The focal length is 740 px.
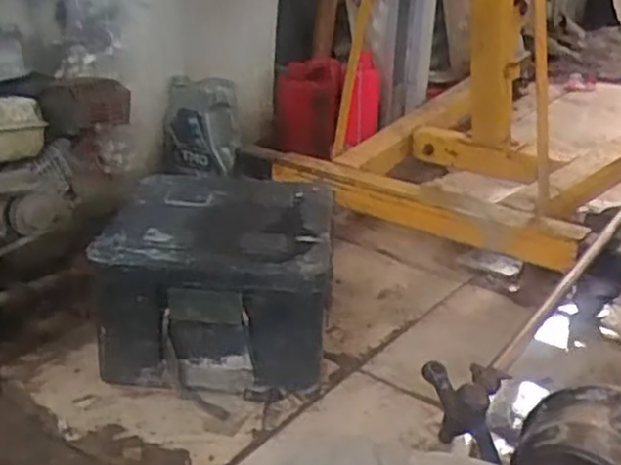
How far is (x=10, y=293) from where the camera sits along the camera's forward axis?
1.223 metres

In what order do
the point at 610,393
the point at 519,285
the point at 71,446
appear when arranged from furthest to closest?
the point at 519,285
the point at 71,446
the point at 610,393

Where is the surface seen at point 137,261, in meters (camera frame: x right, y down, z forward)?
(-0.254, 0.042, 1.066)

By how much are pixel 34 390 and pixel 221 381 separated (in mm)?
290

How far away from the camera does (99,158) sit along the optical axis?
133.7 centimetres

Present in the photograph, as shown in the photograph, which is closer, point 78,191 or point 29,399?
point 29,399

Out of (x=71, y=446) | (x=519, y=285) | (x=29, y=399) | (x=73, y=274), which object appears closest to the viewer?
(x=71, y=446)

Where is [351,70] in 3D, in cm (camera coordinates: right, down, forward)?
(10.1, -39.8, 181.9)

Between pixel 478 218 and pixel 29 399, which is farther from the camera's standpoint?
pixel 478 218

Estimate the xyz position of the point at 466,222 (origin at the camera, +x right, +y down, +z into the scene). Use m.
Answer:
(0.297, -0.020, 1.420)

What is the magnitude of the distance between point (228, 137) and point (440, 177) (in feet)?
2.052

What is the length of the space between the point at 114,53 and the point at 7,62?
1.101 feet

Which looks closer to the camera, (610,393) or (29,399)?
(610,393)

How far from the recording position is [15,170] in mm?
1173

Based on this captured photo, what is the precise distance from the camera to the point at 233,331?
44.16 inches

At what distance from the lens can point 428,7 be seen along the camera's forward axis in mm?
2285

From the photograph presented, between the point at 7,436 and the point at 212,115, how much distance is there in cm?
85.8

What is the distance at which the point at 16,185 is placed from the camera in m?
1.169

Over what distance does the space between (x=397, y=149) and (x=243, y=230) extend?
2.548 feet

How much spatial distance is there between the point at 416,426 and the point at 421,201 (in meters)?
0.514

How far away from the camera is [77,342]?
4.041 feet

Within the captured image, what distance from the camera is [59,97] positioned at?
1215mm

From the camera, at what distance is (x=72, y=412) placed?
1093mm
